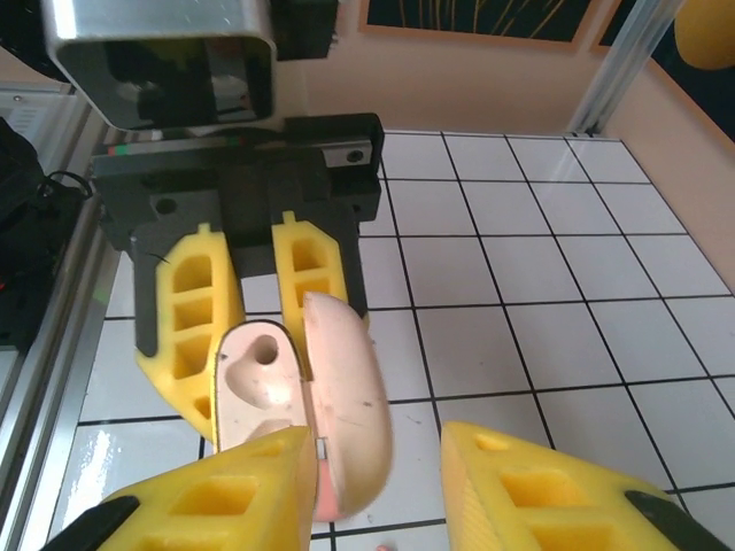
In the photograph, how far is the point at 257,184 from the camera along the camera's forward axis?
0.148m

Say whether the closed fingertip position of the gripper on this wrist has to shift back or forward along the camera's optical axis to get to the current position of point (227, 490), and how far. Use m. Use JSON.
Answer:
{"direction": "back", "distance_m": 0.022}

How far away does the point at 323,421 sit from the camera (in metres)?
0.102

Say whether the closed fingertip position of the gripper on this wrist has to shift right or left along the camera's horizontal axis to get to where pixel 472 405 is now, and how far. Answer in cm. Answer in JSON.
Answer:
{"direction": "right", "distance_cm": 9.5}

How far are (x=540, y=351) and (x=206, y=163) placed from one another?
40.6 centimetres

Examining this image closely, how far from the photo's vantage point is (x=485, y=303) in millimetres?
489

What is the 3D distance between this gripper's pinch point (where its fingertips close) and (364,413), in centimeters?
0.7

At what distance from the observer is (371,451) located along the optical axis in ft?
0.311

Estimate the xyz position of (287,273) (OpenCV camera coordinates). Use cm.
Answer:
(-2.4, -0.2, 13.5)

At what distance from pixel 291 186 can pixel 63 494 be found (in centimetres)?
33.6

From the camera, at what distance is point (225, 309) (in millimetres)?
131

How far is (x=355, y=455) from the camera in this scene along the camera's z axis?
94mm

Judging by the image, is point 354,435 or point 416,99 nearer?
point 354,435

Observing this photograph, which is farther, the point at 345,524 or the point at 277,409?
the point at 345,524

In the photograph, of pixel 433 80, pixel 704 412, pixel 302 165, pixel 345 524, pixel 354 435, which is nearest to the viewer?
pixel 354 435

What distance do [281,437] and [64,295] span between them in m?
0.443

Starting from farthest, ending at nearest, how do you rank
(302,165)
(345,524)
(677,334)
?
(677,334)
(345,524)
(302,165)

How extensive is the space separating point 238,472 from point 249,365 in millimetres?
51

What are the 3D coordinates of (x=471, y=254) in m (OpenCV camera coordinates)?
(0.122, -0.030, 0.530)

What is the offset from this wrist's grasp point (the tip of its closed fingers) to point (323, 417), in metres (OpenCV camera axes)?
(-0.012, -0.004, 0.009)

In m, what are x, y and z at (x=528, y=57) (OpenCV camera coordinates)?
(0.243, -0.334, 0.675)

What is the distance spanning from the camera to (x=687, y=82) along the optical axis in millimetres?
602

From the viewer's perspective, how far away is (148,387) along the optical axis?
0.388m

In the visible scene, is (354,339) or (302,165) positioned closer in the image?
(354,339)

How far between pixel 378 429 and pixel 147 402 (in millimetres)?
348

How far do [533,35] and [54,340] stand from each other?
708 mm

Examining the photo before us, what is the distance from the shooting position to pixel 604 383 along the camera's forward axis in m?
0.447
